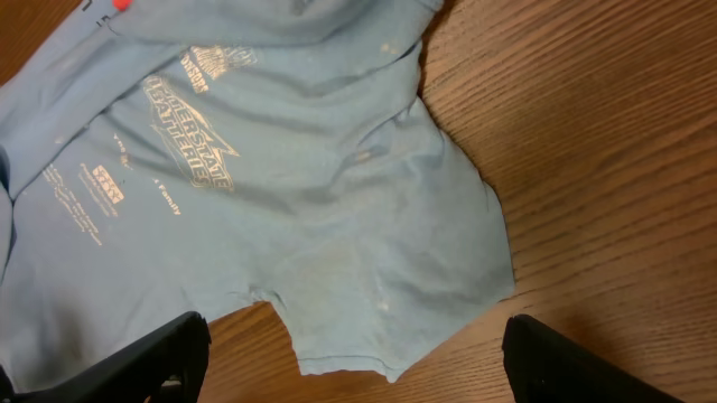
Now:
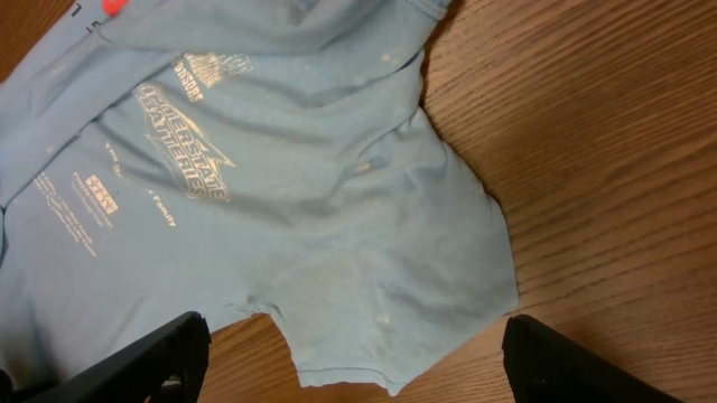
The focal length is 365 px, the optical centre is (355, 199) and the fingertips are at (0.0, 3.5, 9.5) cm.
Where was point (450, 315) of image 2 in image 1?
[447, 301]
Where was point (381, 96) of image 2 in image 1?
[380, 86]
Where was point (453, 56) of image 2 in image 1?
[449, 47]
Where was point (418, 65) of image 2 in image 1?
[416, 55]
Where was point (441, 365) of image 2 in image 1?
[439, 352]
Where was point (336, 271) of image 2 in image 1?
[336, 259]
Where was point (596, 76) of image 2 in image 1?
[588, 65]
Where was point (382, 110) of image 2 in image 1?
[381, 99]
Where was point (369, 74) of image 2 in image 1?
[369, 64]
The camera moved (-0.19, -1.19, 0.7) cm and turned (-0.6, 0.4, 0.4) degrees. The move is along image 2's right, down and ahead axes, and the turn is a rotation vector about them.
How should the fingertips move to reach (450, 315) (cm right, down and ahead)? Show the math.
In image 1: (447, 301)
Lens distortion: small
Corrected for the turn = (447, 301) rotated by (0.6, -0.4, -0.4) degrees = (445, 296)
Shift in y = 296 − 315 = -19 px
Pixels from centre = 296 − 199 = 97 px
Depth = (focal length × move down − pixels from centre × move ahead) ÷ shift = (365 × (-1.19) − 97 × 0.7) ÷ (-19) = (-434.35 − 67.9) ÷ (-19) = -502.25 ÷ (-19) = 26.4 cm
Right of the camera = (x − centre x) × depth ÷ focal length = (450 − 355) × 26.4 ÷ 365 = 6.9 cm
Down from the camera = (y − centre y) × depth ÷ focal length = (315 − 199) × 26.4 ÷ 365 = 8.4 cm
From the fingertips = (right, down, depth) − fingertips = (6.9, 8.4, 26.4) − (0.0, 3.5, 9.5) = (6.9, 4.9, 16.9) cm
Between the fingers? no
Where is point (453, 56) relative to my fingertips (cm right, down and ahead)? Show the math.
In image 1: (449, 47)
Lens distortion: small
Corrected for the turn = (449, 47) rotated by (0.6, -0.4, -0.4) degrees = (446, 42)
Shift in y = 42 − 56 = -14 px
Pixels from centre = 42 − 199 = -157 px
Depth = (focal length × move down − pixels from centre × move ahead) ÷ shift = (365 × (-1.19) − (-157) × 0.7) ÷ (-14) = (-434.35 − (-109.9)) ÷ (-14) = -324.45 ÷ (-14) = 23.2 cm
Right of the camera ≈ 6.2 cm
Down from the camera ≈ -9.2 cm
From the fingertips = (right, down, depth) − fingertips = (6.2, -9.2, 23.2) − (0.0, 3.5, 9.5) = (6.2, -12.7, 13.7) cm
Between the fingers? no
